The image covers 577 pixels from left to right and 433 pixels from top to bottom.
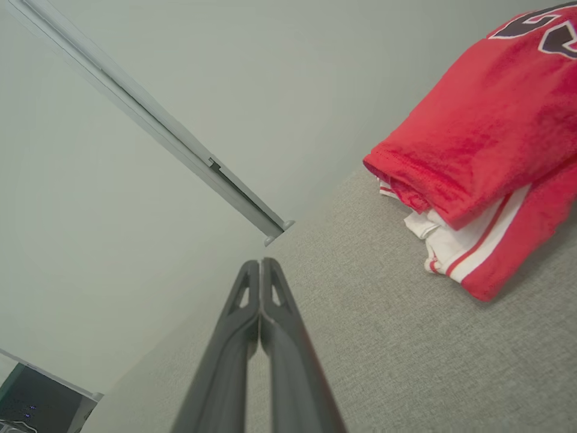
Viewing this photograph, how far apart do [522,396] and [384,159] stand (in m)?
0.19

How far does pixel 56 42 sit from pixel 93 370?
1056mm

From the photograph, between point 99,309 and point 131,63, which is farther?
point 99,309

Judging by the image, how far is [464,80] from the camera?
0.833 ft

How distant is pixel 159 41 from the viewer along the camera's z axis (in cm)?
62.6

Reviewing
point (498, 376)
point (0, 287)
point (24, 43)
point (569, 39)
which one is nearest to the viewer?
point (498, 376)

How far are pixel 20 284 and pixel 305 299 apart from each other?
39.63 inches

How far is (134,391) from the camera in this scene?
450mm

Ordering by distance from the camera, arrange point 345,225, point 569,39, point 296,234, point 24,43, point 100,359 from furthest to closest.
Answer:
point 100,359 → point 24,43 → point 296,234 → point 345,225 → point 569,39

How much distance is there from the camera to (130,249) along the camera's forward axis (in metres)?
0.81

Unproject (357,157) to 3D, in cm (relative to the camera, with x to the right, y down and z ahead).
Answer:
(16.5, -14.6, 77.1)

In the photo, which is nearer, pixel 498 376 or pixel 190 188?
pixel 498 376

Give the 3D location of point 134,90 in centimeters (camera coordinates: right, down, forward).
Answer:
(-35.3, -28.9, 65.9)

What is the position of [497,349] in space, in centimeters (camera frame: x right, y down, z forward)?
(11.6, 7.4, 17.0)

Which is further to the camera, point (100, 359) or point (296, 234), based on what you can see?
point (100, 359)

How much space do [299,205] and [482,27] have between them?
1.792 ft

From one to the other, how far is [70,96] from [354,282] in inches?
29.77

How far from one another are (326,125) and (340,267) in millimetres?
507

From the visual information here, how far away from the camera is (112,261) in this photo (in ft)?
2.70

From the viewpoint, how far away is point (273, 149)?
29.32 inches

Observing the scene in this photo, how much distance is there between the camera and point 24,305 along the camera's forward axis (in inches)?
33.31

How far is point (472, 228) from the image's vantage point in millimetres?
213

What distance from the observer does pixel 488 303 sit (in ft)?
0.62
